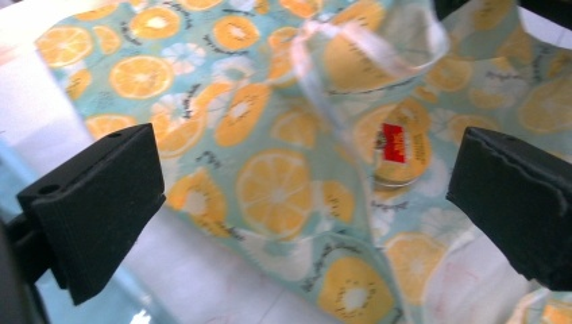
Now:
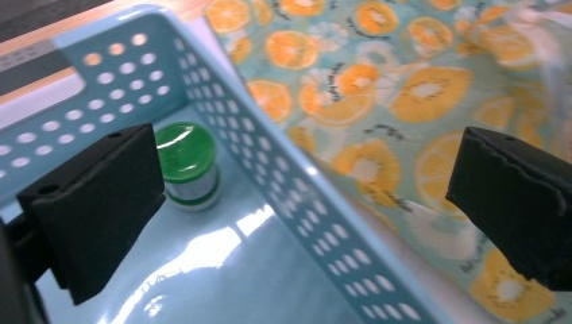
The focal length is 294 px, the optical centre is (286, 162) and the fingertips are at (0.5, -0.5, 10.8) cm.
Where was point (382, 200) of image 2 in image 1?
[217, 231]
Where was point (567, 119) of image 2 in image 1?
[342, 128]
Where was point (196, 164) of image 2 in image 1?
out of view
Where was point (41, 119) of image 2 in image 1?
out of view
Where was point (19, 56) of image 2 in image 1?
out of view
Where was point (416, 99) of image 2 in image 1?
[231, 120]
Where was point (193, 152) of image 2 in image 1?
out of view
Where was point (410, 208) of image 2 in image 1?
[242, 236]
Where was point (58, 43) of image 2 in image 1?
out of view
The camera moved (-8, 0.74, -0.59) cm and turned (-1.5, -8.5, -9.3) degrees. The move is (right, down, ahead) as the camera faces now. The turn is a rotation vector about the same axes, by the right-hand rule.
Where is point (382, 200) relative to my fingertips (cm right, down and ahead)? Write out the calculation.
In image 1: (217, 231)
Lens distortion: small
Without the rotation = (217, 231) rotated by (1.5, 8.5, 9.3) degrees = (253, 213)
Parallax in x = 253 - 382 = -129 px
Pixels from centre = 253 - 286 = -33 px
Depth = (focal length * move right - pixels from centre * move ahead) / parallax = (294 * (-8) - (-33) * (-0.59)) / (-129) = (-2352 - 19.47) / (-129) = -2371.47 / (-129) = 18.4 cm
Right of the camera = (x - centre x) * depth / focal length = (382 - 286) * 18.4 / 294 = 6.0 cm
Down from the camera = (y - centre y) * depth / focal length = (200 - 162) * 18.4 / 294 = 2.4 cm
From the fingertips = (right, down, depth) - fingertips = (6.0, 2.4, 18.4) - (0.5, -0.5, 10.8) = (5.5, 2.9, 7.6) cm
If I closed now, would that point be between the fingertips? no
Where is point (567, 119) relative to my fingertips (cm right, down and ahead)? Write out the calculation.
In image 1: (342, 128)
Lens distortion: small
Without the rotation = (342, 128) rotated by (1.5, 8.5, 9.3) degrees = (395, 132)
Parallax in x = 395 - 567 = -172 px
Pixels from centre = 395 - 286 = 109 px
Depth = (focal length * move right - pixels from centre * move ahead) / parallax = (294 * (-8) - 109 * (-0.59)) / (-172) = (-2352 - (-64.31)) / (-172) = -2287.69 / (-172) = 13.3 cm
Right of the camera ~ 12.9 cm
Down from the camera ~ -2.0 cm
From the fingertips = (right, down, depth) - fingertips = (12.9, -2.0, 13.3) - (0.5, -0.5, 10.8) = (12.4, -1.5, 2.5) cm
If I closed now, would that point be between the fingertips? no
